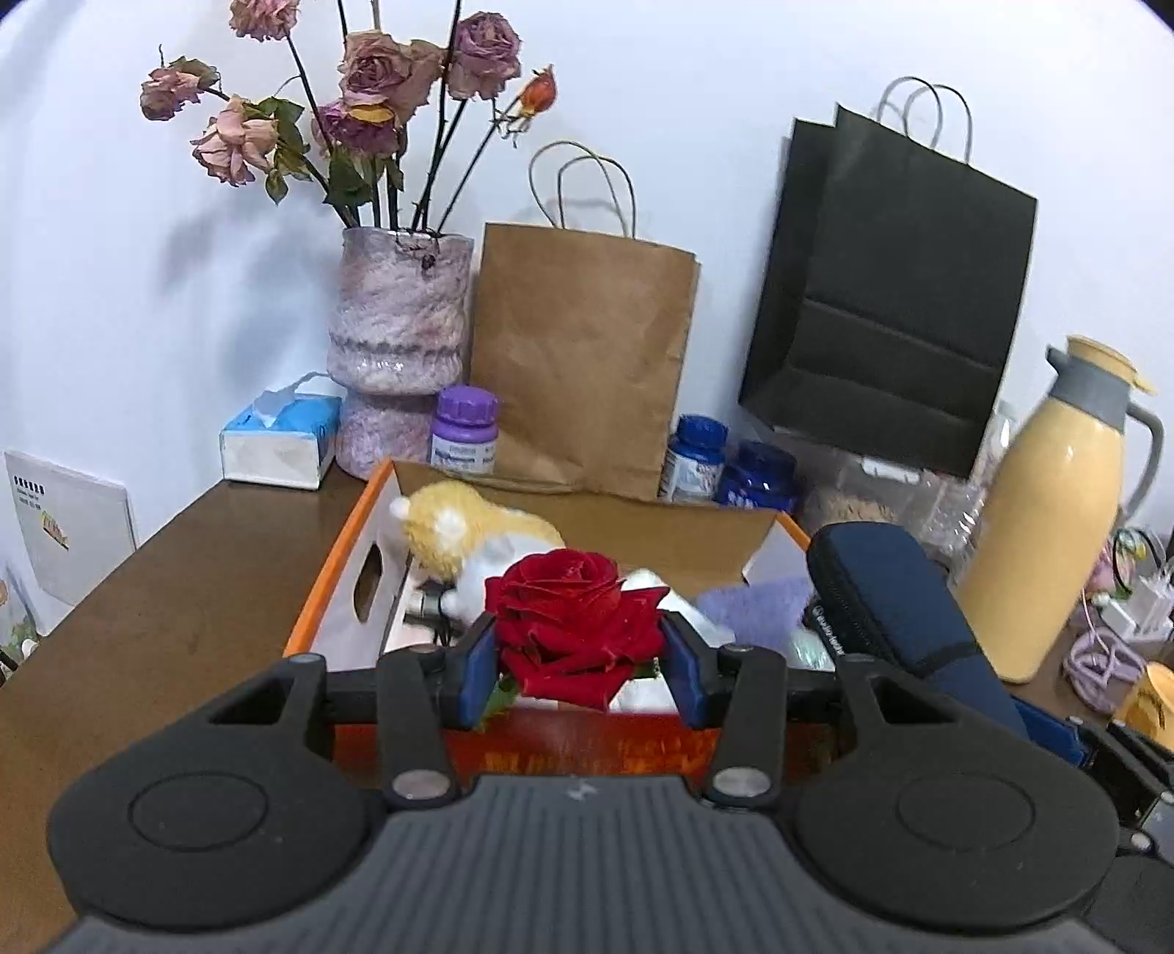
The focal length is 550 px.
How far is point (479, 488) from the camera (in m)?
0.416
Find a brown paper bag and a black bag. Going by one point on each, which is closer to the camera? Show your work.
Brown paper bag: pixel (580, 367), depth ≈ 50.2 cm
Black bag: pixel (888, 308), depth ≈ 44.0 cm
Depths: 44.0 < 50.2
Closer: black bag
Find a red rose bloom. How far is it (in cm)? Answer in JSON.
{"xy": [573, 609], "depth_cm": 13.4}
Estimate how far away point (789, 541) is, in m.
0.427
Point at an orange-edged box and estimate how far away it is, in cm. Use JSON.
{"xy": [345, 558], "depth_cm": 27.9}
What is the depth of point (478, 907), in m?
0.040
